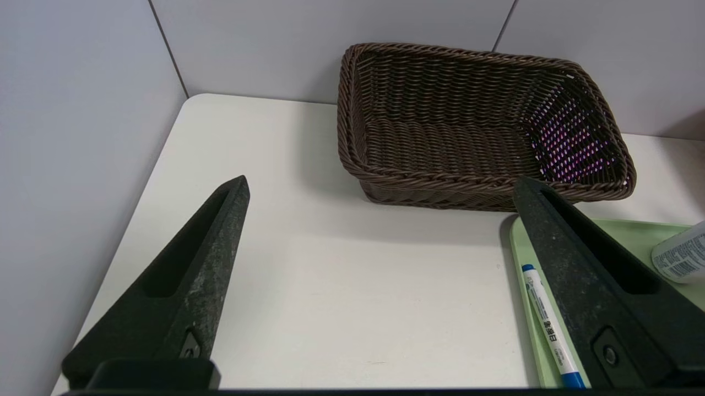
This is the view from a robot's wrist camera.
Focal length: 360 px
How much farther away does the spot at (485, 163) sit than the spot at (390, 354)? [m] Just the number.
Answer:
0.124
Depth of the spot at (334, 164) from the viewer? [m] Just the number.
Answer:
0.454
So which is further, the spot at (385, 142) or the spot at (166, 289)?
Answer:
spot at (385, 142)
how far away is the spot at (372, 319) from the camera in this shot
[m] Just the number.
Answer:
0.349
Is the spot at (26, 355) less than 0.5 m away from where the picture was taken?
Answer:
Yes.
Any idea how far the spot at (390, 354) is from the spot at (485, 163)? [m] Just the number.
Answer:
0.266
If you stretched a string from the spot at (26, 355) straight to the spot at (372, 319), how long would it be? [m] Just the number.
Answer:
0.291
